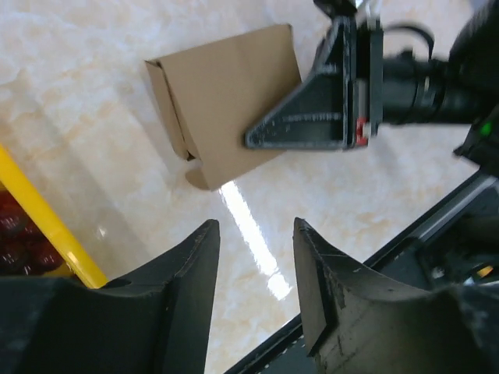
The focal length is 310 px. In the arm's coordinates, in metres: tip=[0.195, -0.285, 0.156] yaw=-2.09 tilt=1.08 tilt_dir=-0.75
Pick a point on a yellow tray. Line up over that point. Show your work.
Yellow tray: at (12, 178)
Where the gripper would land: (195, 231)
Gap right in the image: about -0.127 m
Gap up in the image: about 0.030 m
Image right, in the arm's axes = (cos(yaw), sin(yaw)) = (cos(-2.09), sin(-2.09)) = (-0.496, -0.868)
Image up, in the arm's axes = (-sin(yaw), cos(yaw)) = (0.868, -0.496)
Move = gap right * image right + gap up * image up = -0.127 * (-0.496, -0.868) + 0.030 * (0.868, -0.496) = (0.089, 0.095) m
New position = tip + move = (0.195, -0.285) + (0.089, 0.095) = (0.284, -0.190) m
Length of the move = sqrt(0.089^2 + 0.095^2) = 0.130 m
Lined up to begin with (within 0.02 m)? 0.130 >= 0.02, so no
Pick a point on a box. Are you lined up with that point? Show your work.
Box: at (217, 87)
Where the gripper would land: (195, 231)
Gap right in the image: about 0.001 m
Gap up in the image: about 0.115 m
Image right, in the arm's axes = (cos(yaw), sin(yaw)) = (cos(-2.09), sin(-2.09)) = (-0.496, -0.868)
Image up, in the arm's axes = (-sin(yaw), cos(yaw)) = (0.868, -0.496)
Move = gap right * image right + gap up * image up = 0.001 * (-0.496, -0.868) + 0.115 * (0.868, -0.496) = (0.099, -0.058) m
New position = tip + move = (0.195, -0.285) + (0.099, -0.058) = (0.294, -0.343) m
Length of the move = sqrt(0.099^2 + (-0.058)^2) = 0.115 m
Lined up (within 0.02 m)? 0.115 >= 0.02, so no
